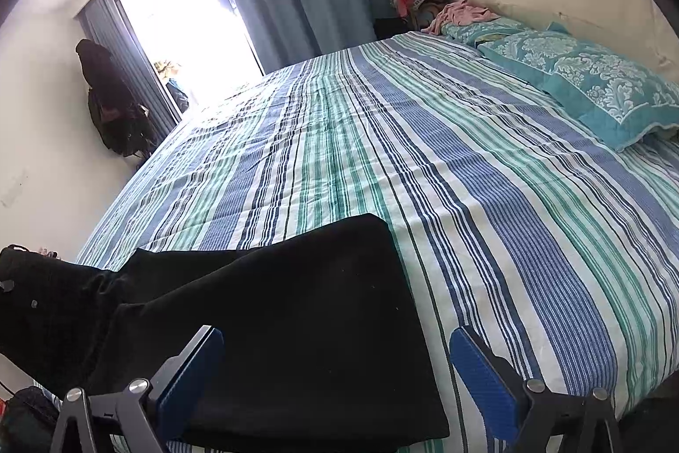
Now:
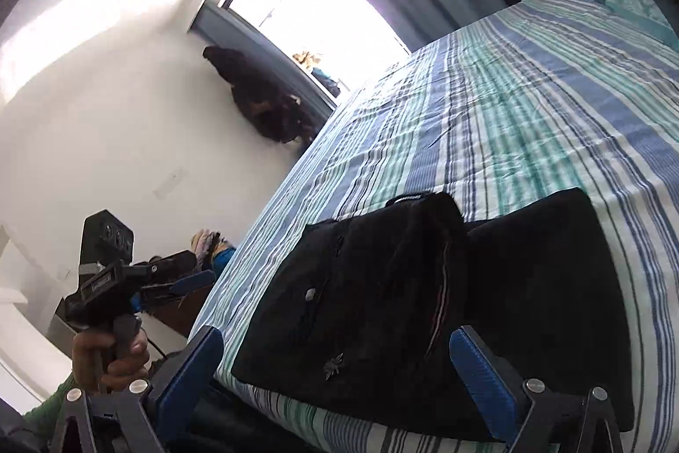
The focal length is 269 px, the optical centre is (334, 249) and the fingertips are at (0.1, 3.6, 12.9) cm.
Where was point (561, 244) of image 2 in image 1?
[347, 268]
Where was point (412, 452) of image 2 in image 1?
out of view
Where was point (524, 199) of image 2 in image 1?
[323, 225]
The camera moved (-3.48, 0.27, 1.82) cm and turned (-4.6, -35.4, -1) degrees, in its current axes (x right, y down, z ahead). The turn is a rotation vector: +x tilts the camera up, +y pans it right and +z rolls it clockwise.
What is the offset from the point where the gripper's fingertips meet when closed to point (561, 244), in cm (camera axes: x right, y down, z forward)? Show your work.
Match in image 1: (347, 268)
Lens distortion: too large to triangulate
Estimated depth ≈ 13.6 cm
Right of the camera ≈ 15.5 cm
Down from the camera ≈ -0.4 cm
Offset = (right, down, depth) - fingertips = (15.5, -0.4, 13.6) - (0.1, 3.6, 12.9) = (15.4, -4.0, 0.7) cm
If I closed now, would that point be between the fingertips? no
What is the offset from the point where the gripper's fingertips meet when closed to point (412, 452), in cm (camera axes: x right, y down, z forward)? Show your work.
Match in image 1: out of view, so can't triangulate
Estimated depth ≈ 14.1 cm
Right of the camera ≈ 5.4 cm
Down from the camera ≈ 14.0 cm
Offset = (right, down, depth) - fingertips = (5.4, 14.0, 14.1) - (0.1, 3.6, 12.9) = (5.3, 10.4, 1.2) cm
If I closed now, would that point be between the fingertips? no
